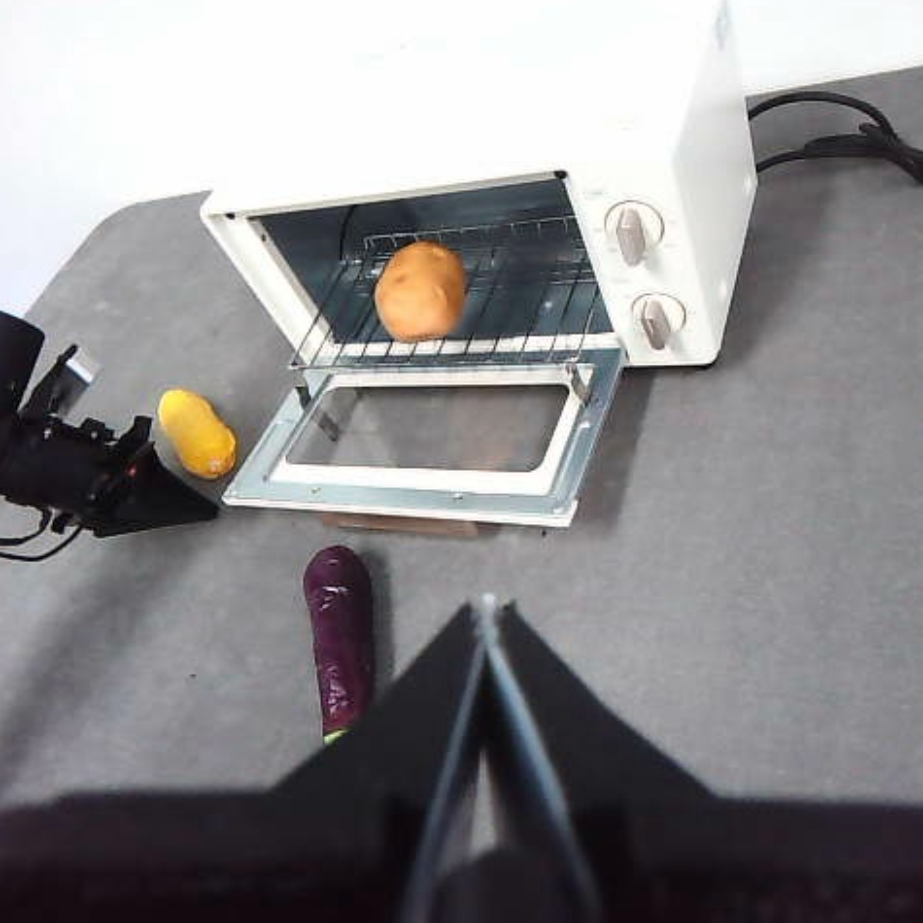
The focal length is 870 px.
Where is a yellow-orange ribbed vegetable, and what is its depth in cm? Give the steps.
Position in the image: (201, 430)
Endpoints: (173, 451), (218, 415)
Size in the image = √((218 − 173)² + (451 − 415)²) = 58 px
Real size ≈ 5.0 cm
Distance = focal length × real size ÷ size in the image = 870 × 5.0 ÷ 58 = 75.0 cm
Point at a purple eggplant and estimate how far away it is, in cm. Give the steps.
Position in the image: (339, 613)
Endpoints: (314, 645), (376, 637)
Size in the image = √((376 − 314)² + (645 − 637)²) = 63 px
Real size ≈ 4.3 cm
Distance = focal length × real size ÷ size in the image = 870 × 4.3 ÷ 63 = 59.4 cm
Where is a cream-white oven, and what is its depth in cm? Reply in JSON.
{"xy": [517, 86], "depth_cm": 59.9}
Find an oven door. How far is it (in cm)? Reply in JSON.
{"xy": [438, 445], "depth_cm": 70.6}
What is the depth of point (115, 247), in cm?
111.3
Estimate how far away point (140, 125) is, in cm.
104.0
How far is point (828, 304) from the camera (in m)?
0.656
